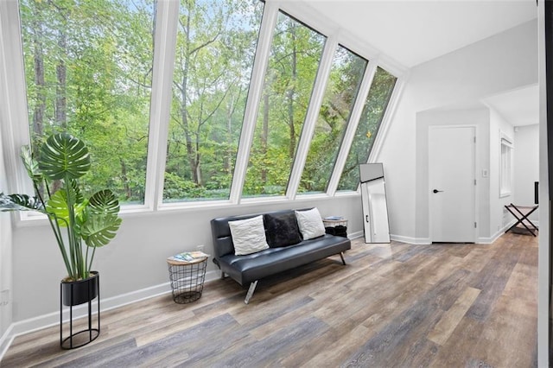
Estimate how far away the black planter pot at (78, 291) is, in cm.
180.5
